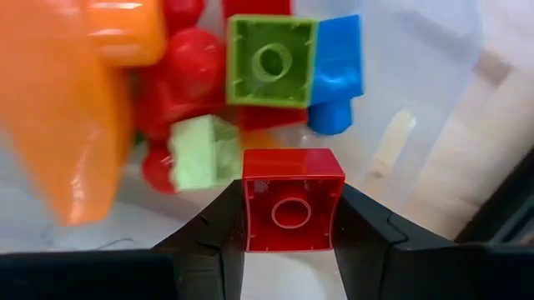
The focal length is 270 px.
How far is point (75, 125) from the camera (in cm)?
9.8
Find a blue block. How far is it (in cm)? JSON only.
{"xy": [338, 70], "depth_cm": 12.5}
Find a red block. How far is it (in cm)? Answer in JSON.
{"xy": [292, 200], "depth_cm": 9.2}
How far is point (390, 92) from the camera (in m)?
0.171
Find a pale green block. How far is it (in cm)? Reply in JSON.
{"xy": [201, 152], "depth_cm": 12.4}
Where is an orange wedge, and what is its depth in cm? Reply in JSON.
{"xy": [71, 109], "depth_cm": 9.5}
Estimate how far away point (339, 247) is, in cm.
8.8
